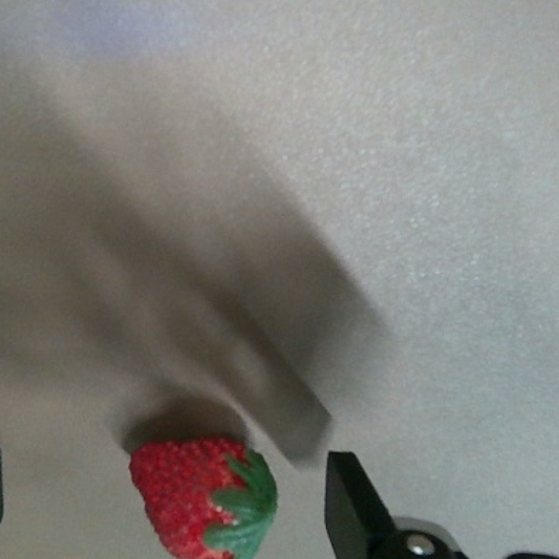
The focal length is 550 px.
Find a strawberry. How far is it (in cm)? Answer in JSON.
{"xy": [209, 488], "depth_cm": 13.7}
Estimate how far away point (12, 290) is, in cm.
12.8
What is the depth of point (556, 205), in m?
0.121
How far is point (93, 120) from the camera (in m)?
0.111
